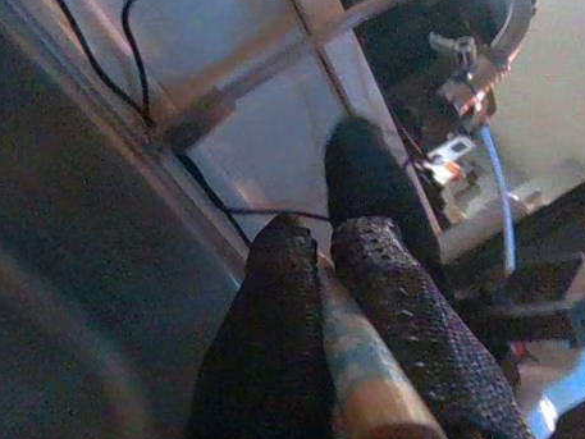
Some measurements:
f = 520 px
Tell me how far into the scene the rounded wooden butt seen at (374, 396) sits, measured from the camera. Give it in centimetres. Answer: I'd say 5.6 centimetres.
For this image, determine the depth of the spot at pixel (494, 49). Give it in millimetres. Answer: Roughly 343 millimetres from the viewpoint.
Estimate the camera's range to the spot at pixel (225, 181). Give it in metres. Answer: Approximately 0.598 metres.
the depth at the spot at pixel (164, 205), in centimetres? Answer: Looks like 48.8 centimetres.
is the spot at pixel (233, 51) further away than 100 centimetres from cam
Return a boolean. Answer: False
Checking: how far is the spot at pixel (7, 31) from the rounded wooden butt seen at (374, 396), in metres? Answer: Roughly 0.383 metres.
